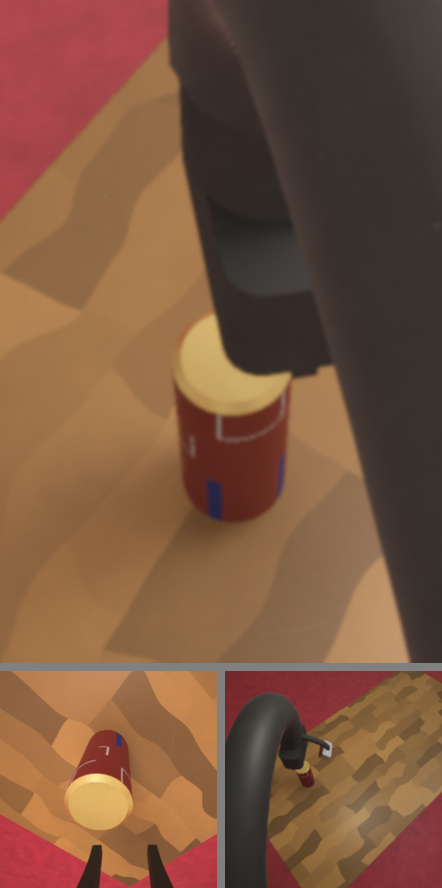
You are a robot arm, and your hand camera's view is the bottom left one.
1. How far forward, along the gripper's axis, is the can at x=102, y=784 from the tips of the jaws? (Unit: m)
0.05 m
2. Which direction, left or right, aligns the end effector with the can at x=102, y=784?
Left
